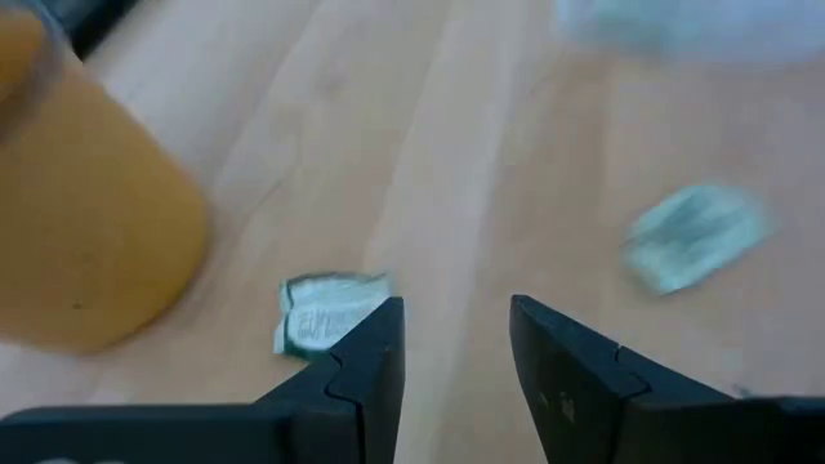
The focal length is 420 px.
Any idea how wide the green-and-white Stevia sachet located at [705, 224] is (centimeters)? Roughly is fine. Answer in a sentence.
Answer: Width-wise, the green-and-white Stevia sachet located at [705, 224] comes in at 3 centimeters.
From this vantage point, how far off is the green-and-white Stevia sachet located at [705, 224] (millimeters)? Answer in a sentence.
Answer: Along the camera's viewing axis, the green-and-white Stevia sachet located at [705, 224] is 157 millimeters out.
